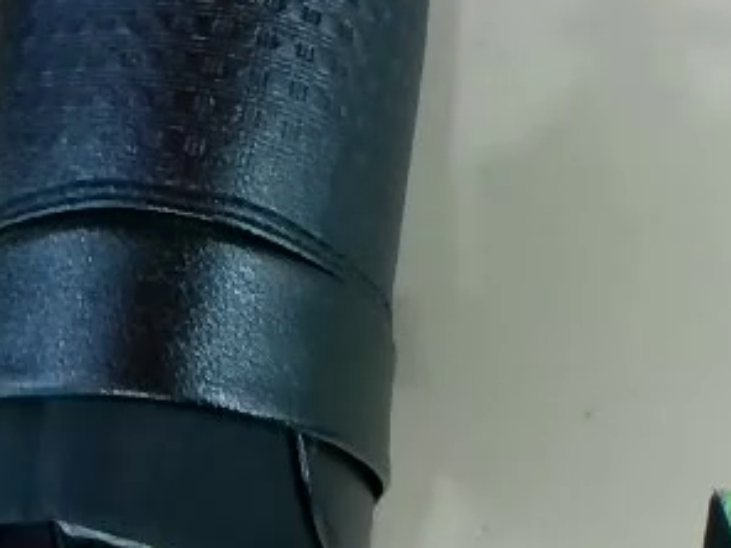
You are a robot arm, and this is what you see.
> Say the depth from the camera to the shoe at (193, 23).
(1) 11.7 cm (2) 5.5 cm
(1)
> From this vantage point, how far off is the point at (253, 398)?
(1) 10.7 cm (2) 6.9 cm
(1)
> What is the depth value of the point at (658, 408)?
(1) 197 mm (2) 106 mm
(1)
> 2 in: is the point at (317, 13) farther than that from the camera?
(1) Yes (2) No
(1)
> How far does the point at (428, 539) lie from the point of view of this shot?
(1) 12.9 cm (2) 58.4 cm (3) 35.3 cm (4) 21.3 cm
(4)
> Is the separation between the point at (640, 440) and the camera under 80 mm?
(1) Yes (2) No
(2)
